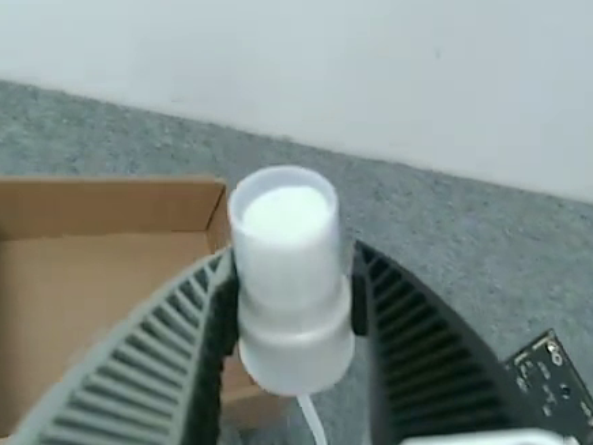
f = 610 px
At what distance from the camera does the spot at 260,124 appear in inches?

26.2

what depth is the spot at 408,387 at
(in inches)

3.7

Is the white wall at 433,0 less than 45 in out from the lens?

yes

Estimate depth: the spot at 423,41. (in inches)

23.7

